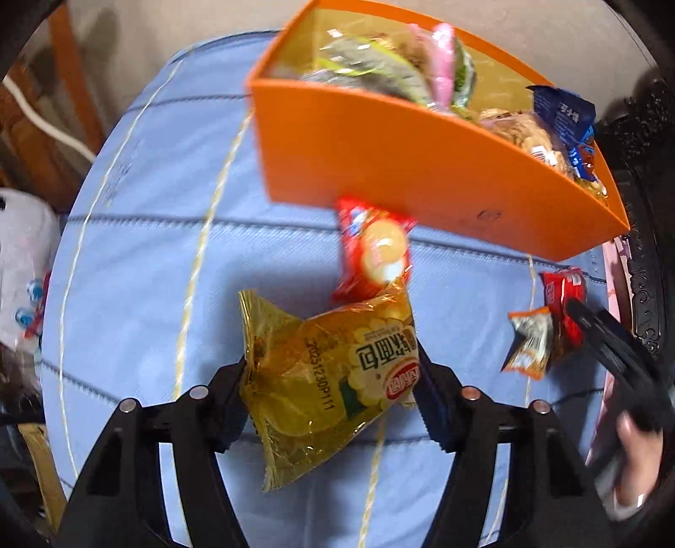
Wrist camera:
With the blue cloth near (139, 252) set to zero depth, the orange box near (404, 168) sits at -4.6 cm.
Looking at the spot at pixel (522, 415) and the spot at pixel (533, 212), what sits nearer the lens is the spot at pixel (522, 415).
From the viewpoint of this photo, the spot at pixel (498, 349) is 19.2 cm away.
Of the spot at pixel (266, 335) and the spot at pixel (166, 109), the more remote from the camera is the spot at pixel (166, 109).
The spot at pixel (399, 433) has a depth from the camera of 16.8 cm.
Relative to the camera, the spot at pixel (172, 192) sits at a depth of 19.7 cm.
